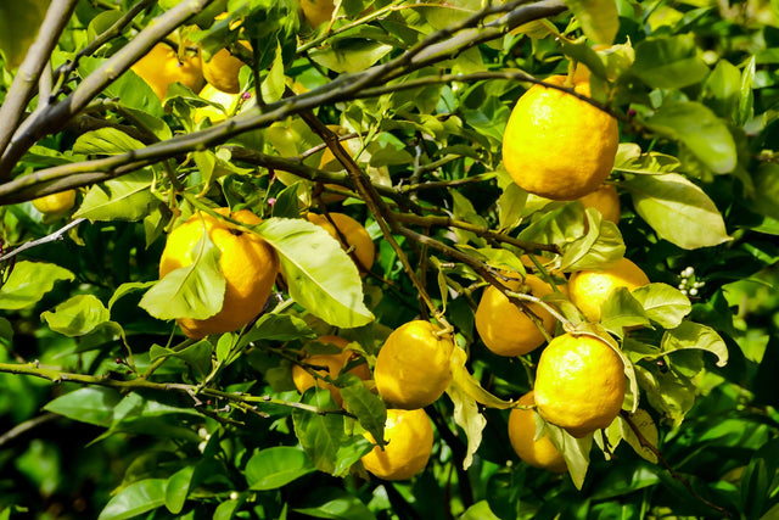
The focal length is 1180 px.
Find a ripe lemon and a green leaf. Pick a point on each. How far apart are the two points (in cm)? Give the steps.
Ripe lemon: at (234, 264), depth ≈ 82.0 cm
Green leaf: at (318, 272), depth ≈ 76.9 cm
Offset in the image plane ≈ 6.2 cm
Depth offset = 82.0 - 76.9 = 5.1 cm
Distance = √(offset in the image plane² + depth offset²) = √(6.2² + 5.1²) = 8.0 cm
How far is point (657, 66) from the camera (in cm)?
64.1
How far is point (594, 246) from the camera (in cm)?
90.7
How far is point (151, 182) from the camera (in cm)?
87.6
